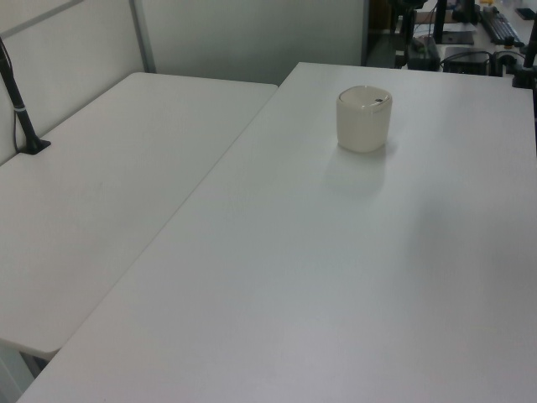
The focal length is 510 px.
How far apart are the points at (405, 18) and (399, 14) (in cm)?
1.3
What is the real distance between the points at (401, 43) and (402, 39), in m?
0.02
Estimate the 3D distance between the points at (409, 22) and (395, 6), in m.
0.04
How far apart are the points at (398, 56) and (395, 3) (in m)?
0.11
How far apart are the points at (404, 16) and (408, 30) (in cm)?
4.0
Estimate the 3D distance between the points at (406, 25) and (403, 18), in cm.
1.8
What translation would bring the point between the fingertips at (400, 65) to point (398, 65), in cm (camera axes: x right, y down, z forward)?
-0.5, 0.3, -0.5
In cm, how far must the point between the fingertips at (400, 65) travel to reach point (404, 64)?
1.4
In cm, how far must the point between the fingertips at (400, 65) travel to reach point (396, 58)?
2.0
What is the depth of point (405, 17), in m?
0.96
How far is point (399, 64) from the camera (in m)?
1.04
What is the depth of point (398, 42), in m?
0.98
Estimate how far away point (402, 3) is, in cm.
94.6
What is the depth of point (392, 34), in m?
0.96
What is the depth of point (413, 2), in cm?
94.2
